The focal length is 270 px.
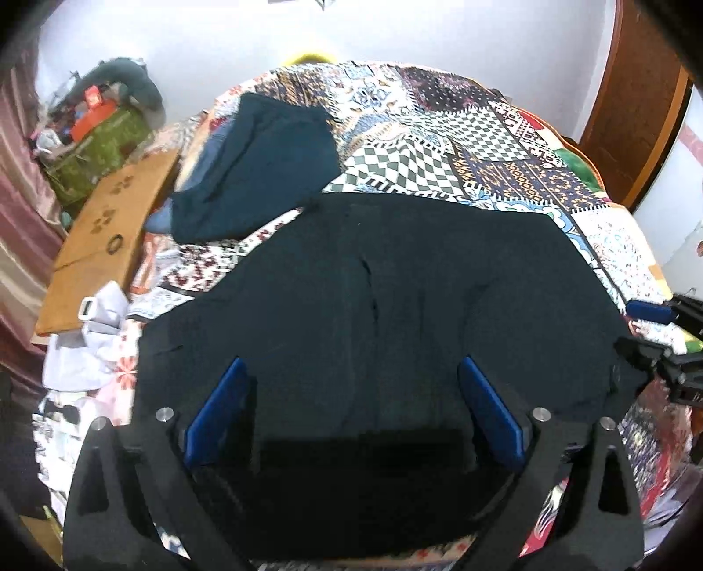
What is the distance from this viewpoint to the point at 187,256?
31.4 cm

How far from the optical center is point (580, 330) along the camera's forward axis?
0.14 metres

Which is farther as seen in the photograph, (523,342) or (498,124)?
(498,124)

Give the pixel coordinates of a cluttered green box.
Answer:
(101, 145)

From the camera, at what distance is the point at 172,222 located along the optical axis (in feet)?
1.04

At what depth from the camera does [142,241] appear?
402 millimetres

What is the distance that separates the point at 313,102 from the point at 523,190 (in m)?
0.49

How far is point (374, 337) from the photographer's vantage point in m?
0.15

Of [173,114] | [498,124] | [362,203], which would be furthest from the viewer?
[173,114]

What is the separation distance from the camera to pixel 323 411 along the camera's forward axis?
0.13m

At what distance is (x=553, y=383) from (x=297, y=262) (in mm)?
194

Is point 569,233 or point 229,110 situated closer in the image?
point 569,233

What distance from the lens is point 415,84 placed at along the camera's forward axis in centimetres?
52.3

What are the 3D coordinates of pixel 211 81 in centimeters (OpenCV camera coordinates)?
(-75.9, -108.8, 99.8)

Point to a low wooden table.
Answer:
(101,229)

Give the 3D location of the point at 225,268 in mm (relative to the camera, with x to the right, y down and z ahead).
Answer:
(-144, -16, 282)

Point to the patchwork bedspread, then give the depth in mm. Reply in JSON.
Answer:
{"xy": [462, 145], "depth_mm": 373}

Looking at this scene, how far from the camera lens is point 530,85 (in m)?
1.17

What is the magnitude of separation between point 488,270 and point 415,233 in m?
0.06

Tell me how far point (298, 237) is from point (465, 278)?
13.2cm
